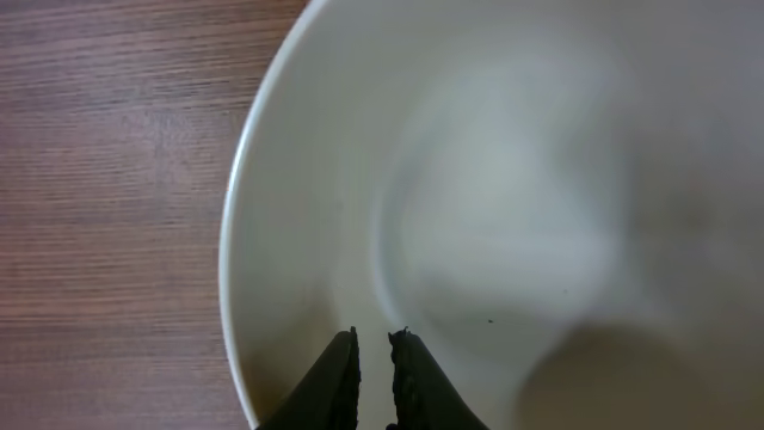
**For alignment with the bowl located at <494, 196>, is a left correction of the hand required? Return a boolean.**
false

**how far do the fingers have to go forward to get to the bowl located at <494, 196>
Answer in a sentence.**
Ignoring sideways offset, the bowl located at <494, 196> is ahead of the fingertips along the gripper's pointing direction by 6.1 cm.

